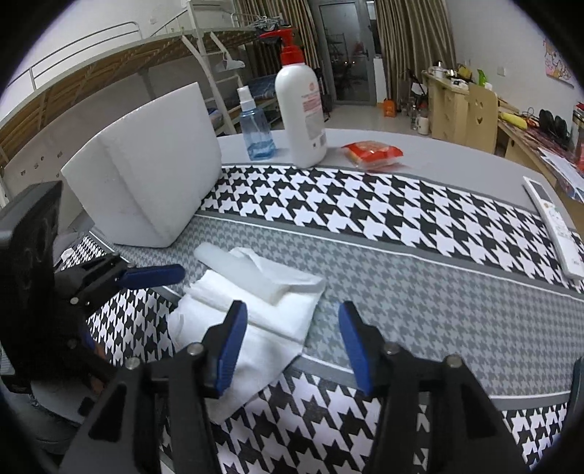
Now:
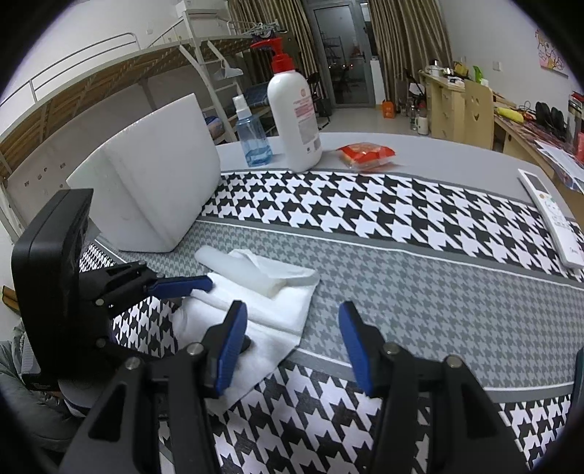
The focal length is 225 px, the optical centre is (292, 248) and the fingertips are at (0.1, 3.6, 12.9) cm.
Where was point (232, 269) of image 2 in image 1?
[233, 269]
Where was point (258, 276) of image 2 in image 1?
[261, 280]
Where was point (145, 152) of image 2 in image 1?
[144, 142]
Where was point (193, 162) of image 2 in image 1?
[194, 154]
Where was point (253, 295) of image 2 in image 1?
[255, 300]
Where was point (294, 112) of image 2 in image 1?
[302, 106]
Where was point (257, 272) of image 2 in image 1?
[259, 275]
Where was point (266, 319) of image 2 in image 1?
[269, 324]
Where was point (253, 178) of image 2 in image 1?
[255, 173]
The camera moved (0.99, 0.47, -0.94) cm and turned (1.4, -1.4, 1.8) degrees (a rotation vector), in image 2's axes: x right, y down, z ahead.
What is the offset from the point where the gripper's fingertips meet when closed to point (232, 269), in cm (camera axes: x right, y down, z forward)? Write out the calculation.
In image 1: (233, 269)
Lens distortion: small
Without the rotation = (233, 269) rotated by (-1.4, 1.4, -1.8) degrees = (239, 276)
Disparity in x = 239 - 232 = 7 px, too small to triangulate
Estimated depth: about 19.4 cm
Right of the camera = (x - centre x) * depth / focal length = (232 - 292) * 19.4 / 225 = -5.2 cm
Down from the camera = (y - centre y) * depth / focal length = (269 - 248) * 19.4 / 225 = 1.8 cm
Offset = (right, down, depth) - fingertips = (-5.2, 1.8, 19.4) - (0.1, 3.6, 12.9) = (-5.3, -1.8, 6.5) cm
Would the fingertips close on that exact spot? no
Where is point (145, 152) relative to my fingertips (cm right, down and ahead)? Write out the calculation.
In image 1: (144, 142)
Lens distortion: too large to triangulate
Estimated depth: about 19.3 cm
Right of the camera: about -16.3 cm
Down from the camera: about -10.7 cm
Offset = (right, down, depth) - fingertips = (-16.3, -10.7, 19.3) - (0.1, 3.6, 12.9) = (-16.4, -14.3, 6.4) cm
Would the fingertips close on that exact spot? no
